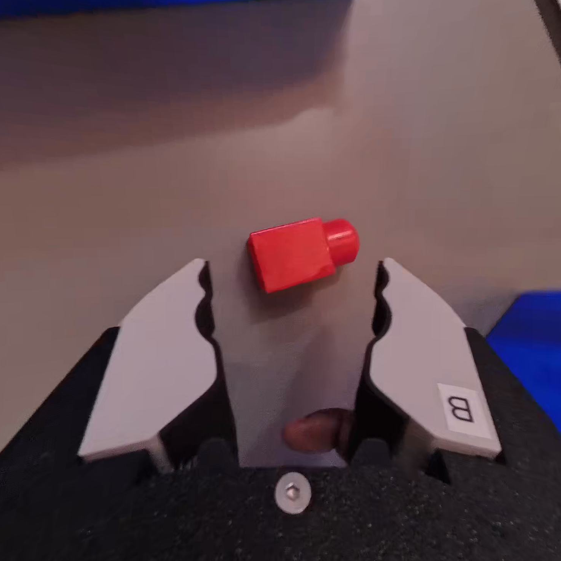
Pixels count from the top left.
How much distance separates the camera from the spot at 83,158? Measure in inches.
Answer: About 6.7 in.
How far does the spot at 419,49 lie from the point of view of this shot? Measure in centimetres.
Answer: About 19.6 cm.
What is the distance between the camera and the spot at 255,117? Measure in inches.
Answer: About 7.2 in.
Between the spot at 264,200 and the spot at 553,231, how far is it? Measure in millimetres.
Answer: About 213 mm.
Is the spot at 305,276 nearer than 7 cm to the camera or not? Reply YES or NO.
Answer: NO.
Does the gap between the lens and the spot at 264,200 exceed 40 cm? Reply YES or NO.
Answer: NO.
